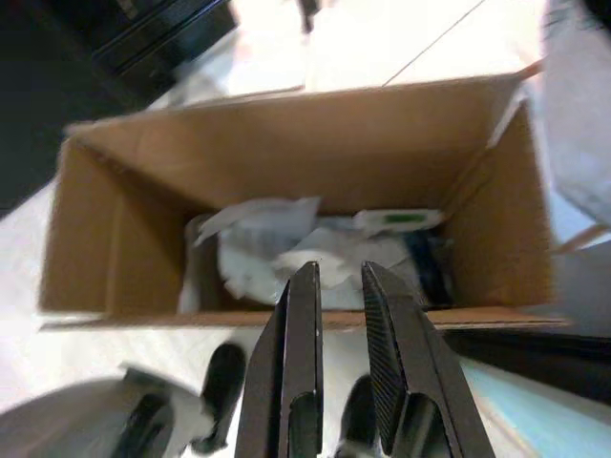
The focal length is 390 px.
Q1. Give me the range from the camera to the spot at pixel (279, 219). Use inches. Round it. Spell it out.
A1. Twenty-three inches

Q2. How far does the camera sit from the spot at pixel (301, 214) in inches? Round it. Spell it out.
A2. Twenty-three inches

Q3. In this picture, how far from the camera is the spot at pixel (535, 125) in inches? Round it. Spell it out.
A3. Thirteen inches

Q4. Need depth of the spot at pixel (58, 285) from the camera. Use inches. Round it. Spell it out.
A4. Fifteen inches

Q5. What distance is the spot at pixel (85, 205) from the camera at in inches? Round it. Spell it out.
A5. Sixteen inches

